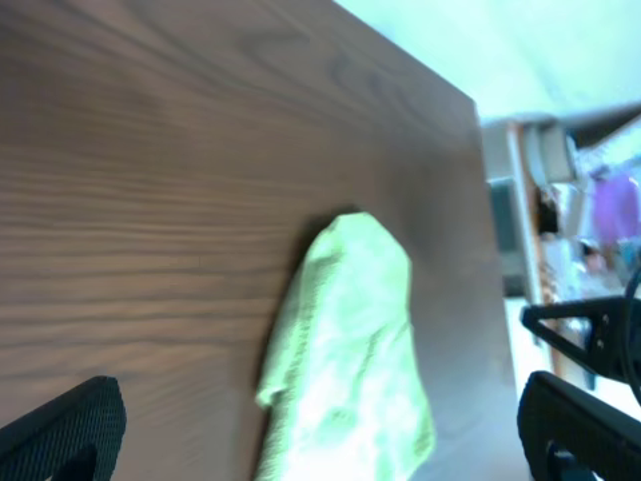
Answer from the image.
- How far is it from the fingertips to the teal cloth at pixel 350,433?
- 33.8 centimeters
